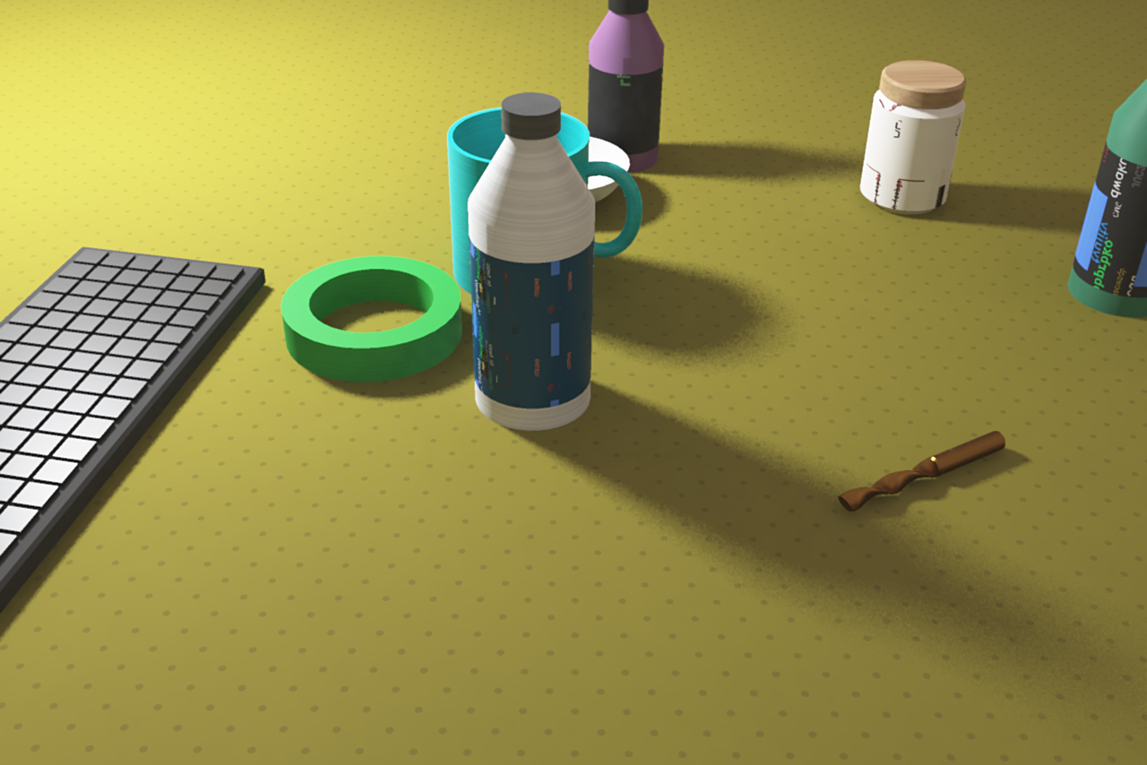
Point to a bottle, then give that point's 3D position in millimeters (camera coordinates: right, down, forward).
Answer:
(531, 274), at (-21, -56, 658)

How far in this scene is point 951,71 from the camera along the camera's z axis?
35.82 inches

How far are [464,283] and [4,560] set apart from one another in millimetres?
341

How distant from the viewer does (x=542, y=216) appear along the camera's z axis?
64.4 centimetres

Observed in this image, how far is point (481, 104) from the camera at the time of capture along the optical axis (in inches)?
43.23

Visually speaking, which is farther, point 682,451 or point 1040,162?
point 1040,162

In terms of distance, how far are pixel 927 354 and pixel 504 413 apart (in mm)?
268

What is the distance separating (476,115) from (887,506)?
1.211ft

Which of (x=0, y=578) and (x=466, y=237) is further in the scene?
(x=466, y=237)

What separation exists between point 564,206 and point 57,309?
0.343m

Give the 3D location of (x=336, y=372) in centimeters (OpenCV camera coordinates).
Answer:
(-13.9, -0.6, 75.1)

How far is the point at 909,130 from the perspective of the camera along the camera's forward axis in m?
0.897

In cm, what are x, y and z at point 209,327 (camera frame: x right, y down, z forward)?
(-22.1, -3.3, 77.4)

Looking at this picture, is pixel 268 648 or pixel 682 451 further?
pixel 682 451

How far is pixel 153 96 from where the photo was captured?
3.620 feet

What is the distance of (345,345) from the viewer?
2.431 ft

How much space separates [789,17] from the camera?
1.293 m

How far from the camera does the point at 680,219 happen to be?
92.7 cm
